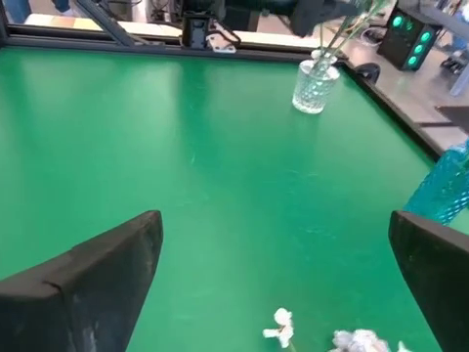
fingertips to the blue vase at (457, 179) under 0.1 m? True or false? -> False.
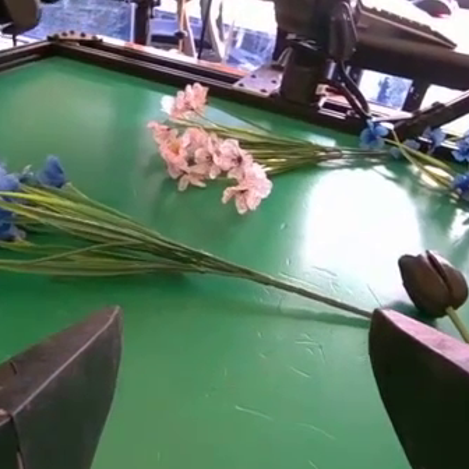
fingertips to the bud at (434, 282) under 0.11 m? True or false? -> False.
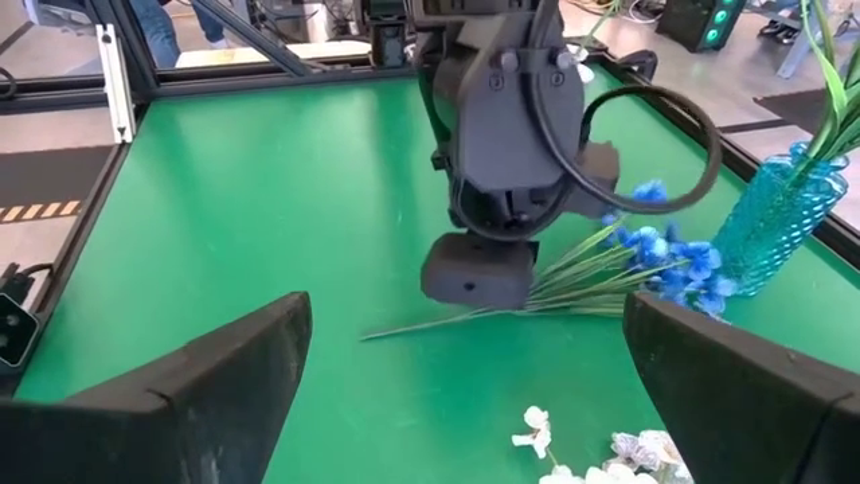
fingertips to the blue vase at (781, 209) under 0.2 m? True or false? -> False.
